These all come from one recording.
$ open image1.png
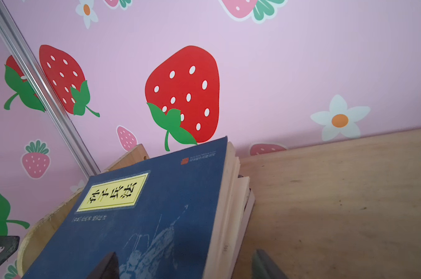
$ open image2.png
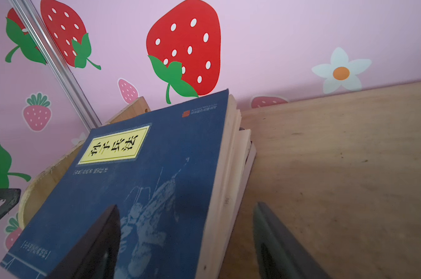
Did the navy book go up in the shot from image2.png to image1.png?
No.
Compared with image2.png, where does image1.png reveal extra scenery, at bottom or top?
Top.
